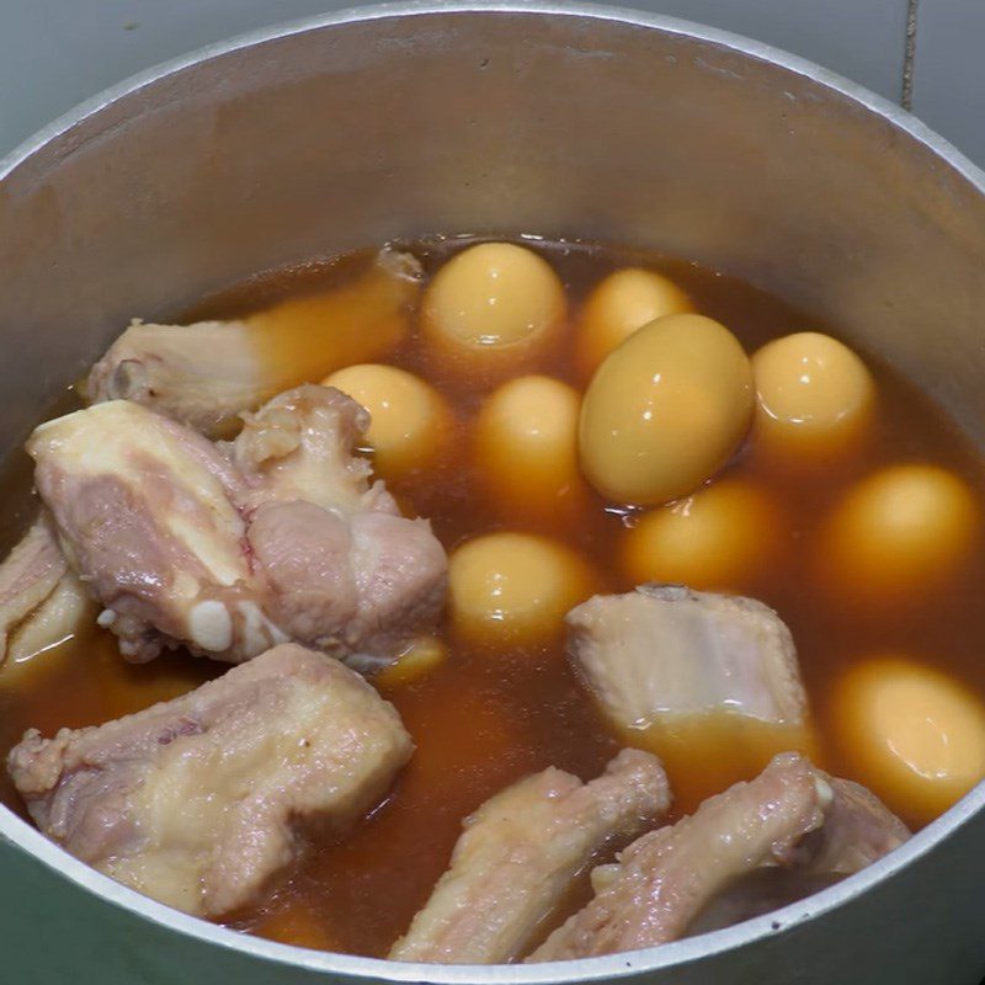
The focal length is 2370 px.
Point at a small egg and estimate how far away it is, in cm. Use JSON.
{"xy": [665, 410], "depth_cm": 60.5}
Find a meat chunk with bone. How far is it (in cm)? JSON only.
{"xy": [238, 530], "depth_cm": 57.4}
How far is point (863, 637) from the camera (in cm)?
58.8
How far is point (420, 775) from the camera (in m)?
0.559
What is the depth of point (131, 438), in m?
0.581
